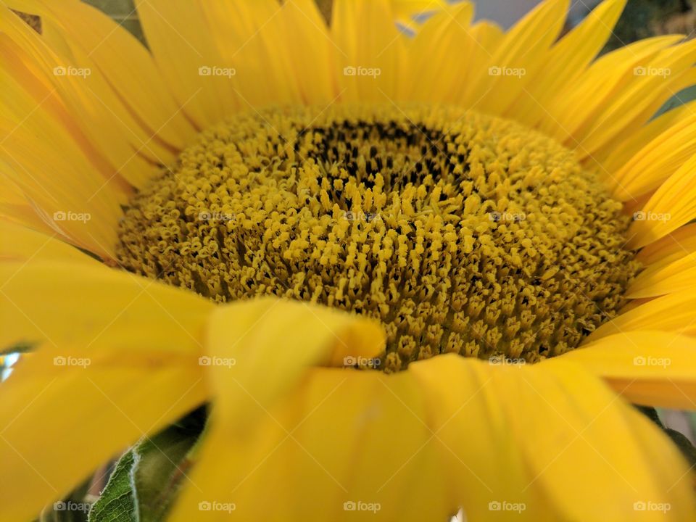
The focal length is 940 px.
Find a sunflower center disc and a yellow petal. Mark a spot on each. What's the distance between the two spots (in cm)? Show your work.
Sunflower center disc: at (393, 228), depth ≈ 19.6 cm
Yellow petal: at (599, 89), depth ≈ 23.3 cm
Offset in the image plane ≈ 6.4 cm
Depth offset = 23.3 − 19.6 = 3.7 cm
Distance = √(offset in the image plane² + depth offset²) = √(6.4² + 3.7²) = 7.4 cm
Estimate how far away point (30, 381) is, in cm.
14.7
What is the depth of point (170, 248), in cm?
20.1
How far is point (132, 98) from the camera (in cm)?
22.3
